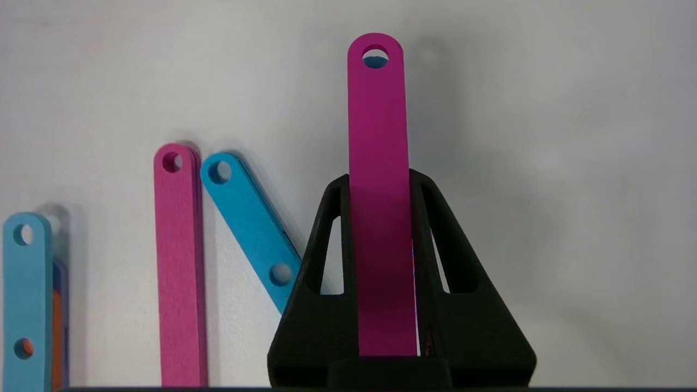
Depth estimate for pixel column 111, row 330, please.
162 millimeters
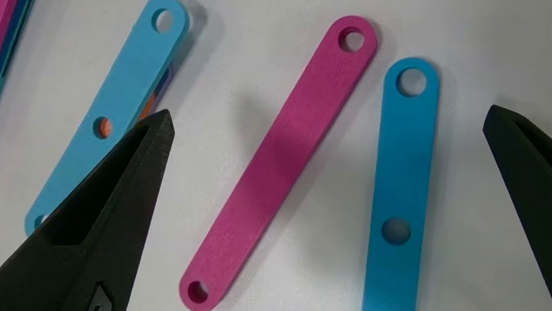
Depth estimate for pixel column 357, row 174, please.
146 millimeters
